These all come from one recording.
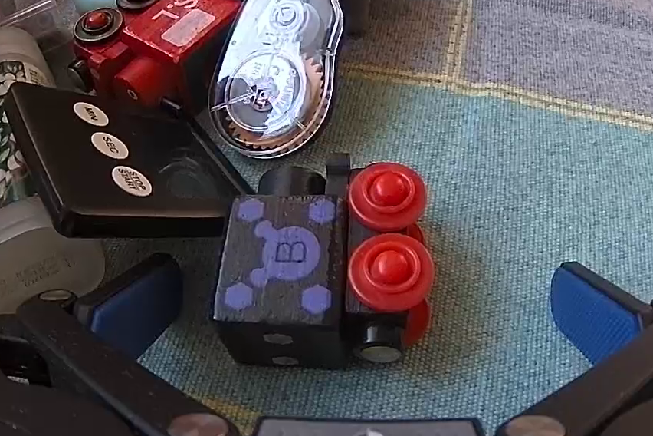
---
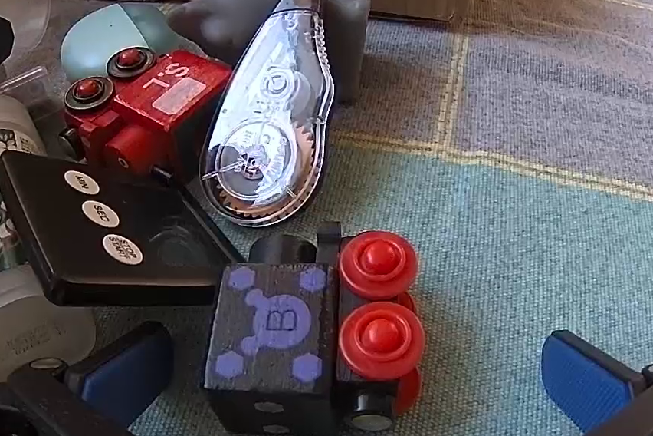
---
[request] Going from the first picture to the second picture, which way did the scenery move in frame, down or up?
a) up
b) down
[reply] b)
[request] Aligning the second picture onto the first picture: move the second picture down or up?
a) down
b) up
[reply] b)
